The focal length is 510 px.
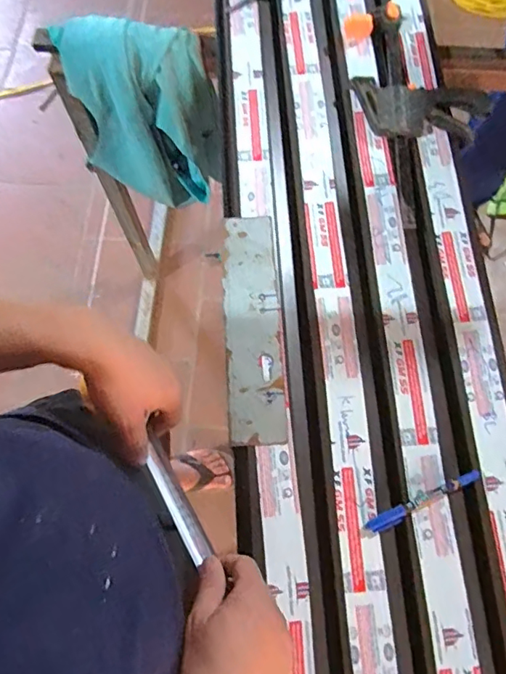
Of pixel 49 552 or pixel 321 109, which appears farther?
pixel 321 109

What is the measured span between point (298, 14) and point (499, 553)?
0.82m

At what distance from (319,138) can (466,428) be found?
441mm

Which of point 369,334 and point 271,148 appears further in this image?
point 271,148

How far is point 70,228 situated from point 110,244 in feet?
0.67

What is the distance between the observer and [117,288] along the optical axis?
1649mm

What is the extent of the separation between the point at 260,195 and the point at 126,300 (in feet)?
3.35

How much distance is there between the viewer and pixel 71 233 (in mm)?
1774

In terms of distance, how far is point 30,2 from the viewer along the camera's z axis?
2131mm

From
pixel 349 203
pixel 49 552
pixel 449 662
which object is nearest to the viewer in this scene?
pixel 49 552

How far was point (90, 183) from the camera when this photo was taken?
171.9cm

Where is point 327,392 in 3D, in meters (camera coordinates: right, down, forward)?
(0.088, 0.065, 0.601)

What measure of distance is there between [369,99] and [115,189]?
820 millimetres

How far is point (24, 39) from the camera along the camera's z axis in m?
1.99

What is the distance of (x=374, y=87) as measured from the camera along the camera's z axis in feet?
2.42

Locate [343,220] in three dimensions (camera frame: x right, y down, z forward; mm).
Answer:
(122, -157, 684)

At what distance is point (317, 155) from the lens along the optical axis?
2.347ft

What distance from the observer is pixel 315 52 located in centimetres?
78.4

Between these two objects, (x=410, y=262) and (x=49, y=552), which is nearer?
(x=49, y=552)

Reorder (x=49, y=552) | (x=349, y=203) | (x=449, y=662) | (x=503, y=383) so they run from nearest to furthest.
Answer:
(x=49, y=552) → (x=449, y=662) → (x=503, y=383) → (x=349, y=203)

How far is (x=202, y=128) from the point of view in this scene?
97.2 cm

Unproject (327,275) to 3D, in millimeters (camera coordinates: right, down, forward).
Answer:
(96, -79, 654)

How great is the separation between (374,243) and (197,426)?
37.82 inches
